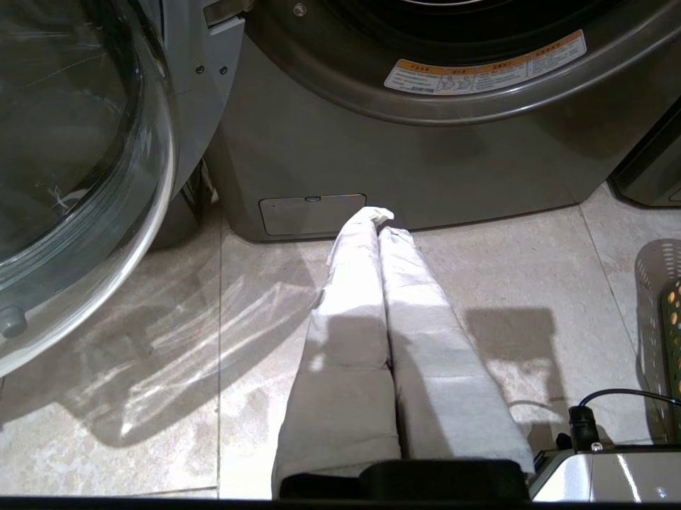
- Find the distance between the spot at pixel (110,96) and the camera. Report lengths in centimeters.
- The spot at pixel (110,96) lies at roughly 33.3 centimeters from the camera.
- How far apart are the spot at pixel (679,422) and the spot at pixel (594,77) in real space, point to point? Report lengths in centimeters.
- A string stretched from the spot at pixel (679,422) to the spot at pixel (594,77) would measure 51.5 centimeters.
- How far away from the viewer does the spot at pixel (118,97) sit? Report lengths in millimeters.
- The depth of the spot at pixel (118,97) is 334 millimeters.
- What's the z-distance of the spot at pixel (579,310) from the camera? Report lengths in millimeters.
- The range from the camera to the spot at pixel (579,310) is 794 millimeters.
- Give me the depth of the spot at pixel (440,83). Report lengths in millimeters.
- Relative to the camera, the spot at pixel (440,83) sits at a depth of 565 millimeters.
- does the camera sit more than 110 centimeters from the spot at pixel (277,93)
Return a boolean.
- false
